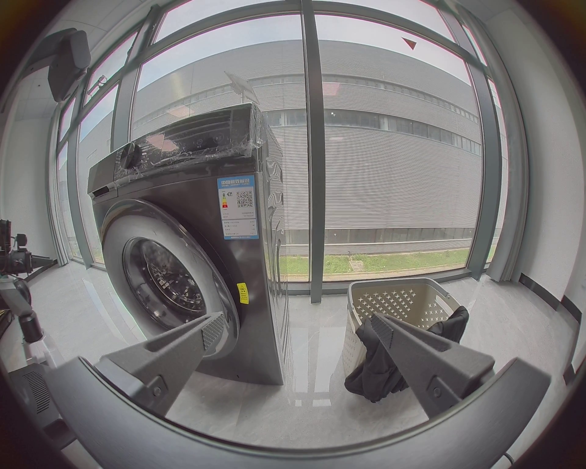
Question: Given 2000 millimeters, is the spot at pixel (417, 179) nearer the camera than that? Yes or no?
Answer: yes

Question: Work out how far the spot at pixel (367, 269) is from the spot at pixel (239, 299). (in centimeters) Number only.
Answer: 94.3

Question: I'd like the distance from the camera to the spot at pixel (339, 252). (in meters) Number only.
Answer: 0.985

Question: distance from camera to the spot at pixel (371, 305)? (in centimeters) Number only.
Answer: 55.0

